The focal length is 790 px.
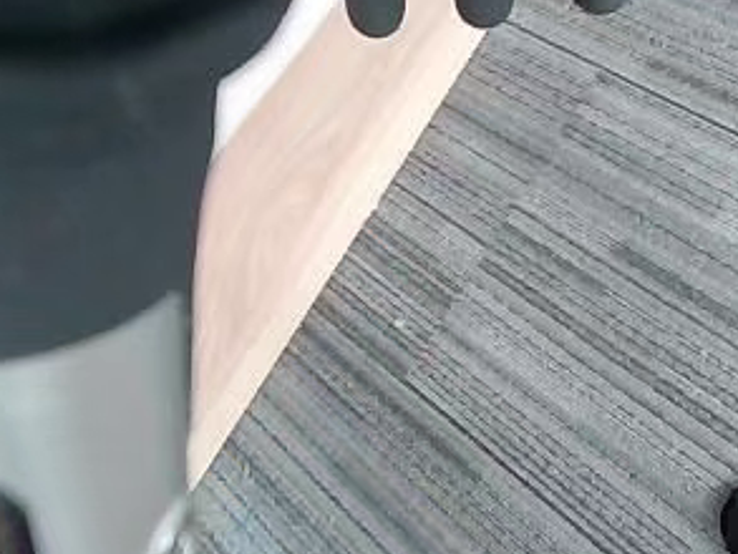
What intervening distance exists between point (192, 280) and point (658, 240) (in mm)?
615

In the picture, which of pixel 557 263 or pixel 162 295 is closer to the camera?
pixel 162 295

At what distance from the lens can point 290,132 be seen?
0.626 m

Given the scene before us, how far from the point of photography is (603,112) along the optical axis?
2.226 ft

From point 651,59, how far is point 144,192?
68.8 centimetres

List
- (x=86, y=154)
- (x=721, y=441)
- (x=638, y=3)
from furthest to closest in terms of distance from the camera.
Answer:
(x=638, y=3) > (x=721, y=441) > (x=86, y=154)

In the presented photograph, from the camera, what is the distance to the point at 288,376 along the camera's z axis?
0.744m

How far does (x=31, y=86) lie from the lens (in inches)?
1.96

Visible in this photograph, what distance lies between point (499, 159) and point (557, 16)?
145 millimetres

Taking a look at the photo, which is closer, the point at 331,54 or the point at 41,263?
the point at 41,263

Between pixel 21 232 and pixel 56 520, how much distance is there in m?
0.031

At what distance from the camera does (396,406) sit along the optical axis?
0.690m

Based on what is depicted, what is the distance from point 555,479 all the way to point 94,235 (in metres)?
0.613

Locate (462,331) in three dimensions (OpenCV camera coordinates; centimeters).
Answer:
(7.8, 4.5, 68.1)

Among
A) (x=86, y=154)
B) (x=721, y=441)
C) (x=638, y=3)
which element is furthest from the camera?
(x=638, y=3)

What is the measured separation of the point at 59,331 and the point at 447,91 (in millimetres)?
712

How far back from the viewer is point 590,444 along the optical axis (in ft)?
2.046

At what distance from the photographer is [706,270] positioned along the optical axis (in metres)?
0.619

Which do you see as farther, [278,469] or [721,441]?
[278,469]

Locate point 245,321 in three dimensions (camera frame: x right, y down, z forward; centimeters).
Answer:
(-10.7, 3.8, 68.7)

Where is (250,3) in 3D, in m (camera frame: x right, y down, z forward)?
(-0.009, -0.021, 0.058)

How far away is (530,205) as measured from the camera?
2.243 feet

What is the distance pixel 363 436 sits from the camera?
0.697 metres
